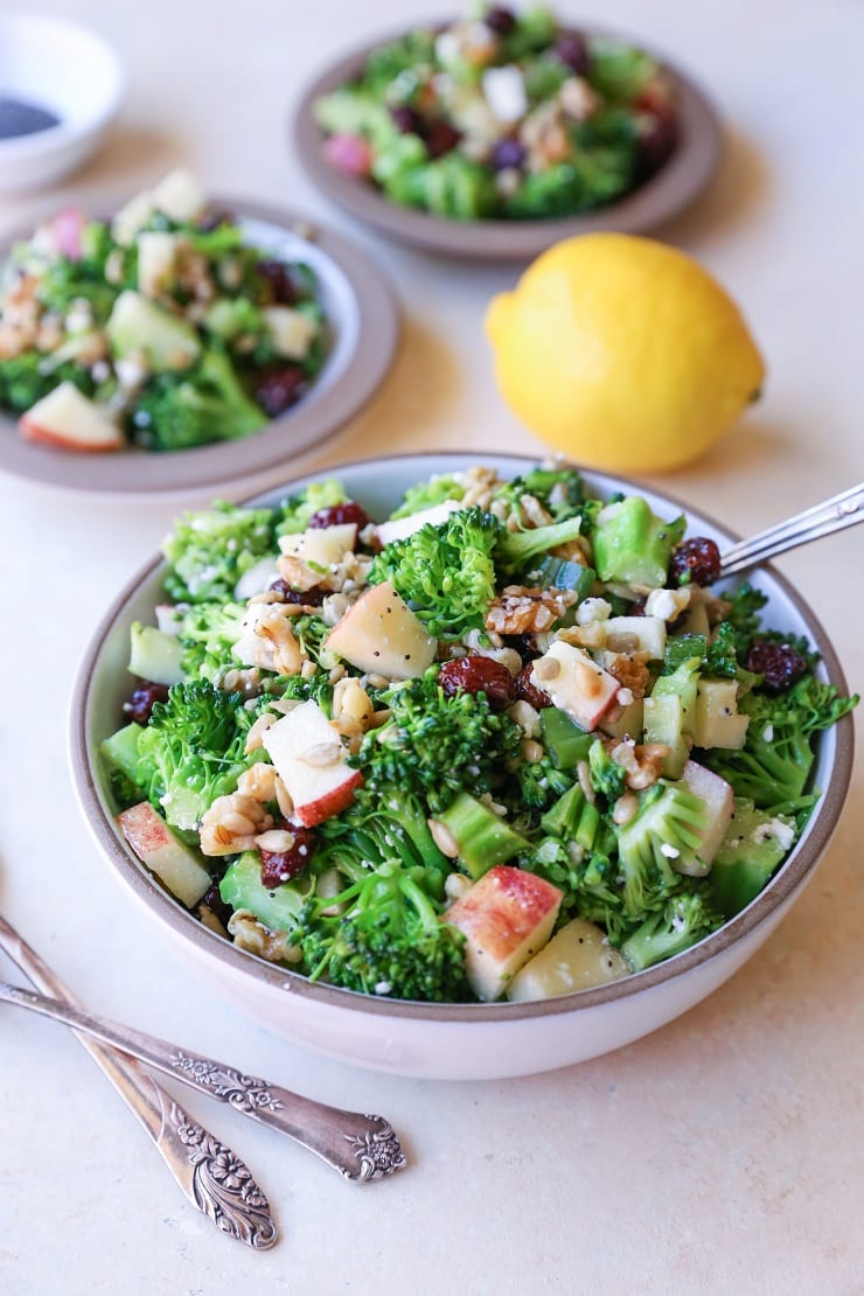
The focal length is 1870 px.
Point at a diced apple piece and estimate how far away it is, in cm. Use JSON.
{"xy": [503, 926], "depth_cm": 42.2}
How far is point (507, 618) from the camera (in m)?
0.462
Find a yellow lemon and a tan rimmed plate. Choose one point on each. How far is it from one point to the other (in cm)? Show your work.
Yellow lemon: pixel (624, 353), depth ≈ 58.7 cm
Tan rimmed plate: pixel (516, 234), depth ≈ 70.4 cm
Offset in the image plane ≈ 6.9 cm
Depth offset = 70.4 − 58.7 = 11.7 cm
Straight-line distance = √(offset in the image plane² + depth offset²) = √(6.9² + 11.7²) = 13.6 cm
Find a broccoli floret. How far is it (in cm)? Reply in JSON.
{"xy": [383, 940], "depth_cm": 42.1}
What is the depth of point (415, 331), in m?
0.713
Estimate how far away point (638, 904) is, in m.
0.436
